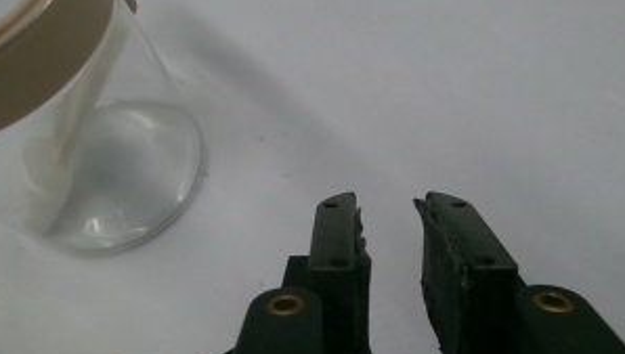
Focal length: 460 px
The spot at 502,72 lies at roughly 8 inches from the camera.
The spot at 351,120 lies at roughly 8 inches from the camera.
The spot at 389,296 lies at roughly 6 inches from the camera.
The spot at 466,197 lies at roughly 7 inches from the camera.
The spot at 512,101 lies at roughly 7 inches from the camera.
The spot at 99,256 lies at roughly 7 inches from the camera.
